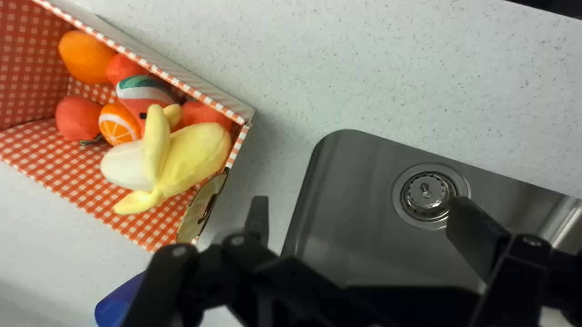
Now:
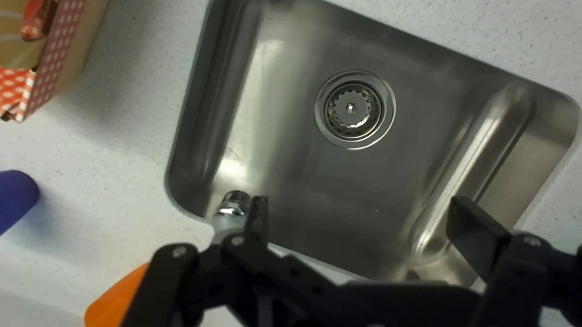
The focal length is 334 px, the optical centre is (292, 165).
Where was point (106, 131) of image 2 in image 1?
hidden
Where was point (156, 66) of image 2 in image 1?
[269, 196]
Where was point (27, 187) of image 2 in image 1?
hidden
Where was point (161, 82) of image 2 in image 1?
[272, 207]
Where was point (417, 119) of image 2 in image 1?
[493, 202]
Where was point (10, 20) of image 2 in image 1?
[193, 218]
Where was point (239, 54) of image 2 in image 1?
[324, 155]
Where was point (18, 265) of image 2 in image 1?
out of view
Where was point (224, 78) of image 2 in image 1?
[312, 176]
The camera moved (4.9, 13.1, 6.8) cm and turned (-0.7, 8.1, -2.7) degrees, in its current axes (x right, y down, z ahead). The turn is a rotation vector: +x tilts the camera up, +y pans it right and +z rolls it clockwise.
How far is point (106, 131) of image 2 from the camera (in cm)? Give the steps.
Match in image 1: hidden, so can't triangulate
Depth by eye ≈ 36.7 cm
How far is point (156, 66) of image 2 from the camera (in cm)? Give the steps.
Match in image 1: (269, 196)
Lens distortion: small
Without the rotation = (269, 196) rotated by (0.7, -8.1, 2.7) degrees = (219, 190)
Parallax in y = 190 - 66 = 124 px
Pixels from centre = 190 - 165 = 25 px
Depth = (focal length * move down - pixels from centre * move ahead) / parallax = (334 * 13.1 - 25 * 6.8) / 124 = (4375.4 - 170) / 124 = 4205.4 / 124 = 33.9 cm
